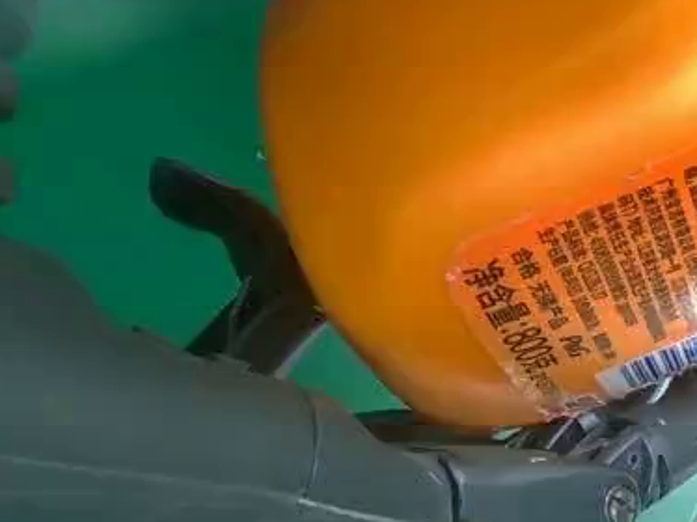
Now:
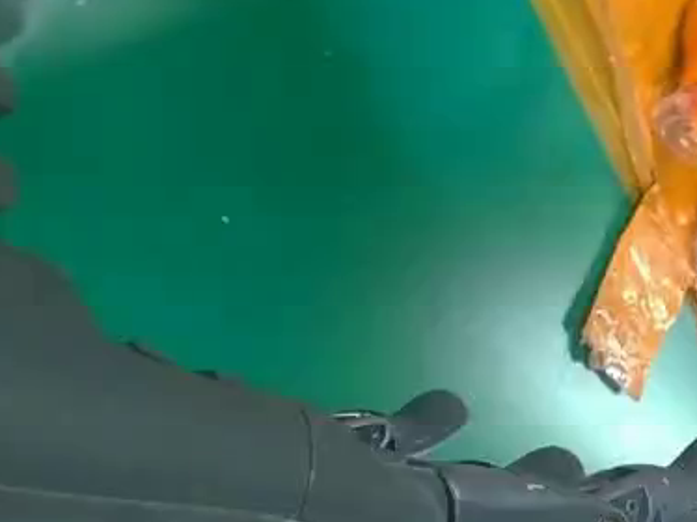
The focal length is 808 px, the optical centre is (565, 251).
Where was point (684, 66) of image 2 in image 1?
out of view
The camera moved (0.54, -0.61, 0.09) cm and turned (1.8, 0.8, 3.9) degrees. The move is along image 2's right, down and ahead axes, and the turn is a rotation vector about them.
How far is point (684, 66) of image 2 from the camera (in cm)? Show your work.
In image 1: out of view, so can't triangulate
Depth by eye ≈ 52.9 cm
